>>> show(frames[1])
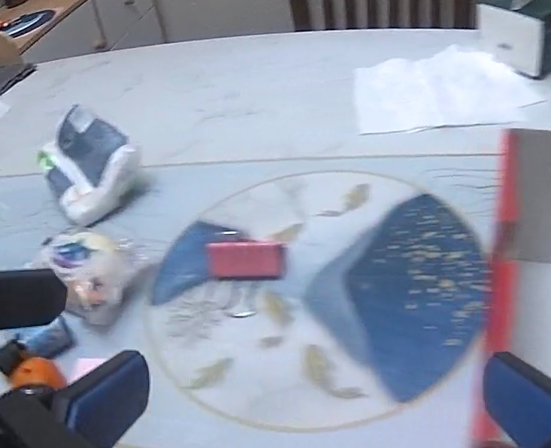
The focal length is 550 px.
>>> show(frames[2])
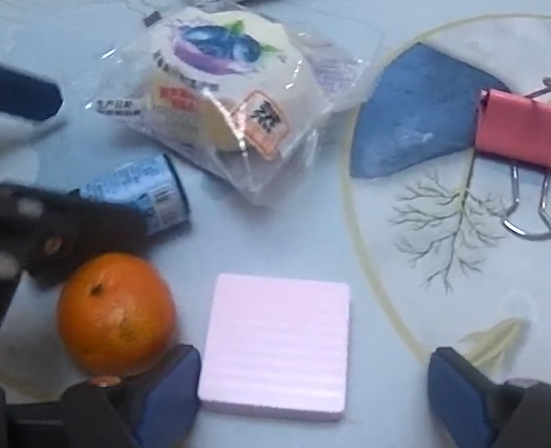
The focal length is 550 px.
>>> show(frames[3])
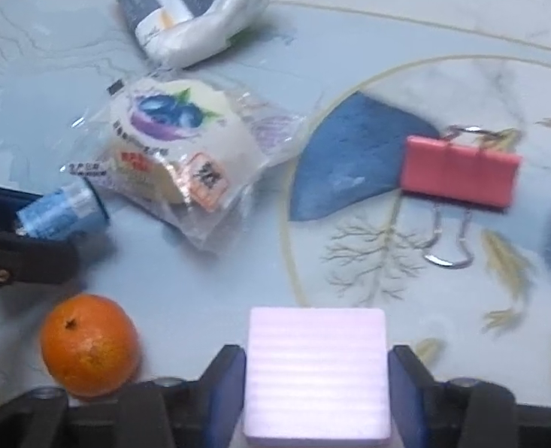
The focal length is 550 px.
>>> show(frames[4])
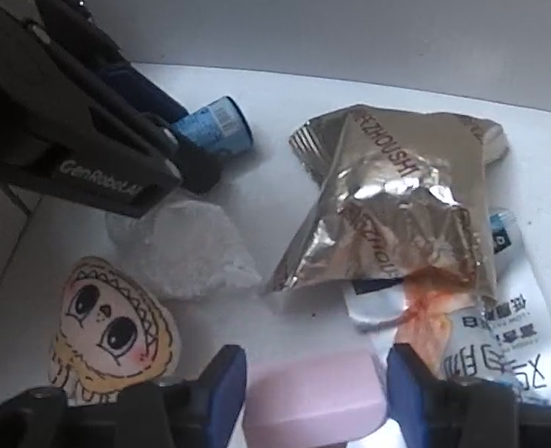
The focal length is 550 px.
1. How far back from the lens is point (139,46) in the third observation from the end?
19.6 centimetres
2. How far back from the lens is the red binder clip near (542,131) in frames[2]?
19.8 centimetres
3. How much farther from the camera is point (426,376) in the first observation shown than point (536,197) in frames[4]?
10.6 centimetres
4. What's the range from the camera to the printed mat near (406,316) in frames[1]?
35.8 centimetres
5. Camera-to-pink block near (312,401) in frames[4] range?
13.7 centimetres
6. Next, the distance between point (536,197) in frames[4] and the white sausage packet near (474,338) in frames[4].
8.2 centimetres
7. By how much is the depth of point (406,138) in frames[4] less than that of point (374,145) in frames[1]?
32.3 centimetres
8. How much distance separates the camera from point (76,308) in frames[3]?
19.0 centimetres
